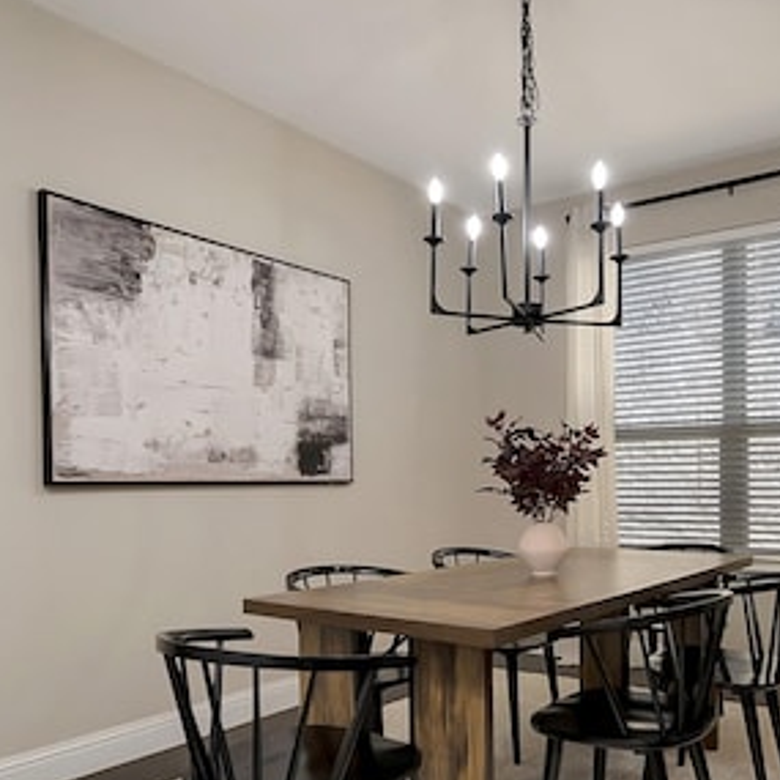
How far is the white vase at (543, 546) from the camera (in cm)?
257.0
